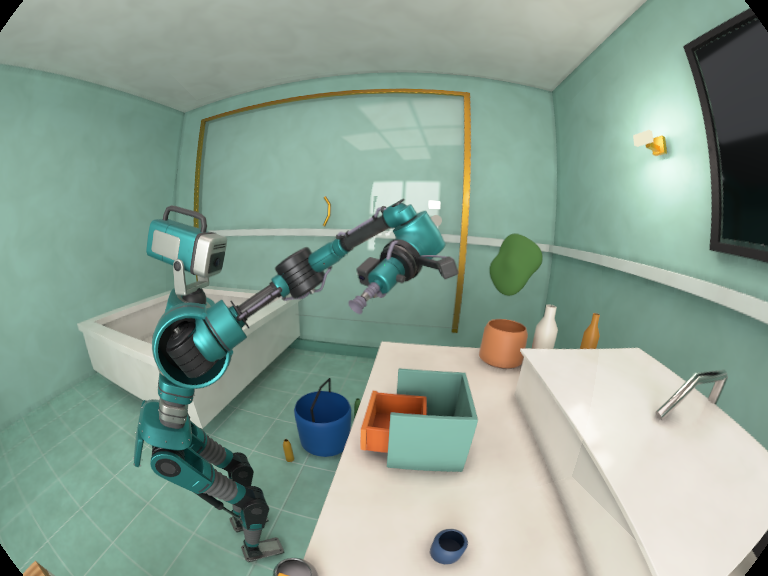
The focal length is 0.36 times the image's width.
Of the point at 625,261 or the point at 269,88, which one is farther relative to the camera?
the point at 269,88

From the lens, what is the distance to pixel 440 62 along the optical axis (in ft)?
6.416

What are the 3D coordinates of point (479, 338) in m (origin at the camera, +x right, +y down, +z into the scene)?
(0.981, 0.519, 2.713)

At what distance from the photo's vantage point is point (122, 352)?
1.316m

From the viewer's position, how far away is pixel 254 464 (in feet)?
4.346

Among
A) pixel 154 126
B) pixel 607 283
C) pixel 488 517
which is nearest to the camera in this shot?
pixel 488 517

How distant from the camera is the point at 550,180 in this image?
227.0 cm

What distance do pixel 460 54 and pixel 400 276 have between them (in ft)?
8.311

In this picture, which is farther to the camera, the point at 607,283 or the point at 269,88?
the point at 269,88

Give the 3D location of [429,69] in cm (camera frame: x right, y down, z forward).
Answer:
(44.5, -213.8, 211.0)

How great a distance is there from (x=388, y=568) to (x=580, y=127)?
2.825m

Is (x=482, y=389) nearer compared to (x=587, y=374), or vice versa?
(x=587, y=374)

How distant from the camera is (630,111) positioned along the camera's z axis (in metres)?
1.016

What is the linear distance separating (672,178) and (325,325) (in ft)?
10.326

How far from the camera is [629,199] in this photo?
1.221m

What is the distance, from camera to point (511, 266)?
33.37 inches

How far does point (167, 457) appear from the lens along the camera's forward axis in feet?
1.638

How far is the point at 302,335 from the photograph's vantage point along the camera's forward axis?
2963mm

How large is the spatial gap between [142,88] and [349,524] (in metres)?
3.822

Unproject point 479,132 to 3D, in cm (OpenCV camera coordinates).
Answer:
(91.5, -148.9, 227.0)

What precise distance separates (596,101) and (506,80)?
1.048m

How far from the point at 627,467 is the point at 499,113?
2882mm

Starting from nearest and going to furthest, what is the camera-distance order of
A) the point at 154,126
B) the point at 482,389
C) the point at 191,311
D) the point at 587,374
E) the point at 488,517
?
the point at 488,517
the point at 191,311
the point at 587,374
the point at 482,389
the point at 154,126
